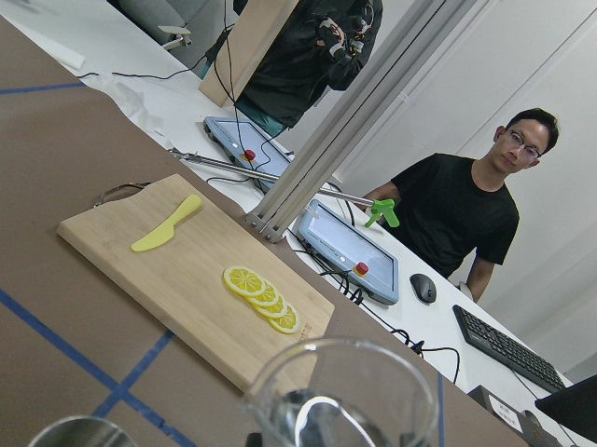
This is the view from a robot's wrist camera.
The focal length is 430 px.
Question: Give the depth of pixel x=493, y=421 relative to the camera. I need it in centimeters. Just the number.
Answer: 75.6

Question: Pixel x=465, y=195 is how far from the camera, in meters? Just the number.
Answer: 1.733

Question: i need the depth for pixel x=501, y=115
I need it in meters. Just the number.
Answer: 2.323

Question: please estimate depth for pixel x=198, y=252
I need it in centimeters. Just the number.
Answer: 57.5

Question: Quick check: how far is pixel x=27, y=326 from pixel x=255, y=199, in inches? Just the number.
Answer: 26.8

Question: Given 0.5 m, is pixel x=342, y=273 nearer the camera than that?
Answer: No.

